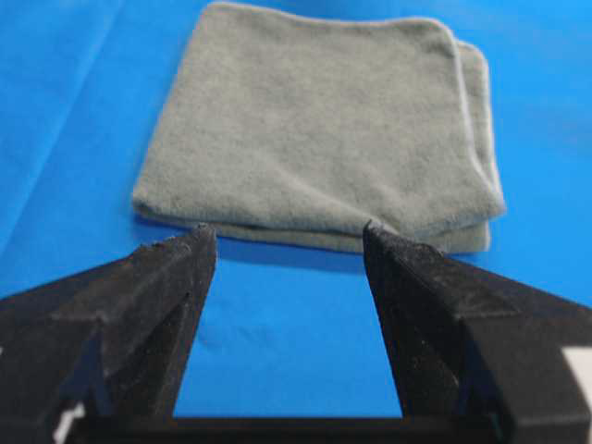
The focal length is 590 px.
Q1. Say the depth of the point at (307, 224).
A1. Roughly 14.9 inches.

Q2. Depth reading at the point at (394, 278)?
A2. Roughly 5.3 inches.

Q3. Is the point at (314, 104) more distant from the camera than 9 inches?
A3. Yes.

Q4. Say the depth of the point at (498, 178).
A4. Roughly 15.9 inches.

